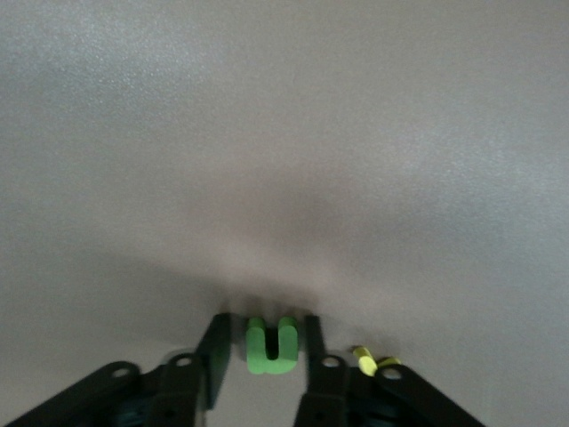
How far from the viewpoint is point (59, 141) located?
138mm

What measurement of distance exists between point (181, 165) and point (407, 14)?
0.106 m

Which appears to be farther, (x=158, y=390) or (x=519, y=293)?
(x=519, y=293)

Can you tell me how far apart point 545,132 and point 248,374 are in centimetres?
16.8

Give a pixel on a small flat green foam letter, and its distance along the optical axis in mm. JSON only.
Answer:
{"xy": [271, 345], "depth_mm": 157}

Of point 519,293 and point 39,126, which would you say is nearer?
point 39,126

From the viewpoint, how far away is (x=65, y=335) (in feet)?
0.515

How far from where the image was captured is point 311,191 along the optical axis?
0.474ft

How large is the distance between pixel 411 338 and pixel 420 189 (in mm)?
71

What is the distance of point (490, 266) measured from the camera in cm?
15.4

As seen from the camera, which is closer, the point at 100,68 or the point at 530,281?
the point at 100,68

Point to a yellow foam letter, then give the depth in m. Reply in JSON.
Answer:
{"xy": [372, 360], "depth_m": 0.155}

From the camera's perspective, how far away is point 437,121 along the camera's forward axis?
139 millimetres

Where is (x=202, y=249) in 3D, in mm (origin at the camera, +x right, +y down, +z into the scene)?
(-37, 14, 149)

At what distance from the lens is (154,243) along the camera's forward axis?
148 millimetres

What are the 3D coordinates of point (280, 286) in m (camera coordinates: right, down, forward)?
(-0.003, 0.031, 0.154)

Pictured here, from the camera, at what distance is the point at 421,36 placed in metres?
0.132

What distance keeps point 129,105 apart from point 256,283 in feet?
0.295

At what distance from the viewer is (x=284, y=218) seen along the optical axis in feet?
0.482
